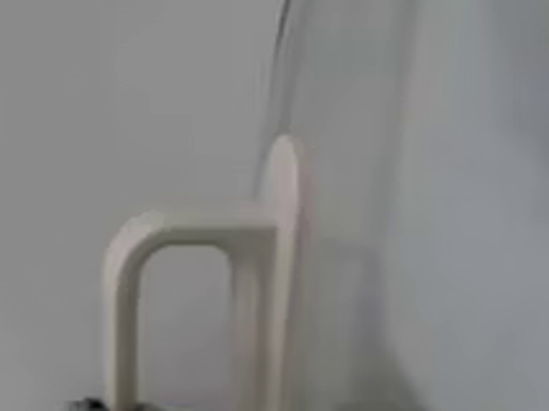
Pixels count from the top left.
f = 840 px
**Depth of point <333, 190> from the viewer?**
61.9 centimeters

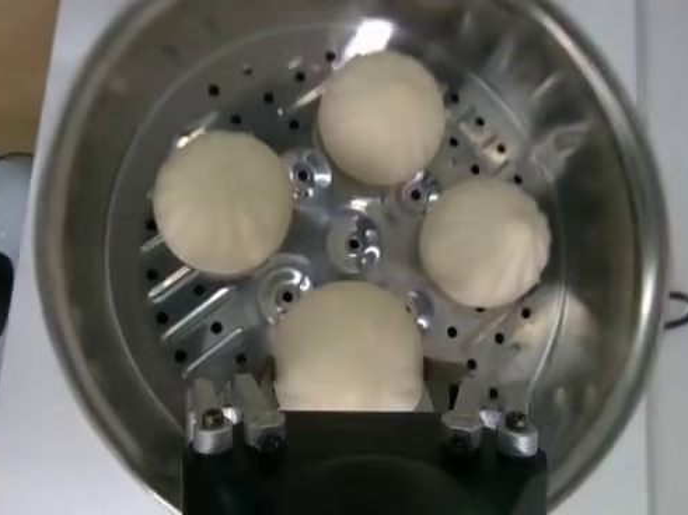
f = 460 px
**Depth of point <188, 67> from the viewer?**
26.2 centimeters

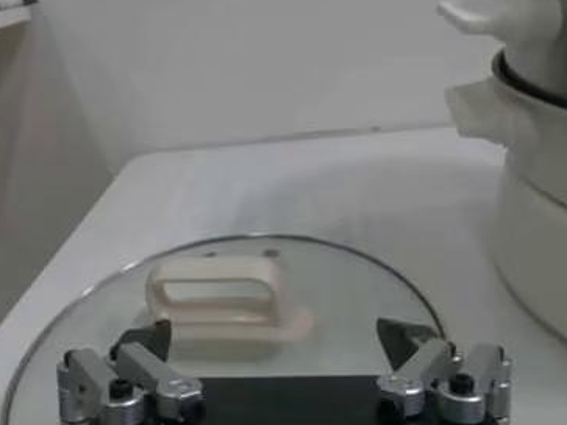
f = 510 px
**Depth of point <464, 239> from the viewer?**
43.0 centimeters

